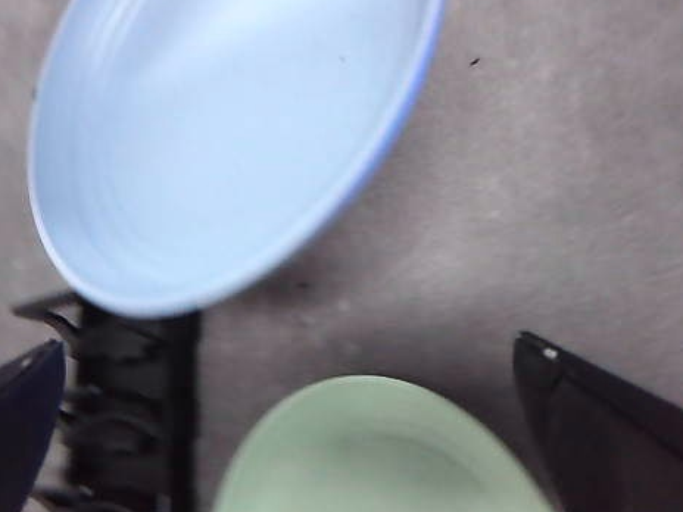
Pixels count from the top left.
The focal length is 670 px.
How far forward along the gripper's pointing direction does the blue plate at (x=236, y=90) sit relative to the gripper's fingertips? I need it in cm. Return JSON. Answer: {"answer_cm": 17.5}
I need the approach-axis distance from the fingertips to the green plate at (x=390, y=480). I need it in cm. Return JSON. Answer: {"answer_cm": 15.3}
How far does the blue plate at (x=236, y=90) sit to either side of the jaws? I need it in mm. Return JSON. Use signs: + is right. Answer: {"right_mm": -23}
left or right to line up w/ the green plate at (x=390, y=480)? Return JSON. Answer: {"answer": "right"}
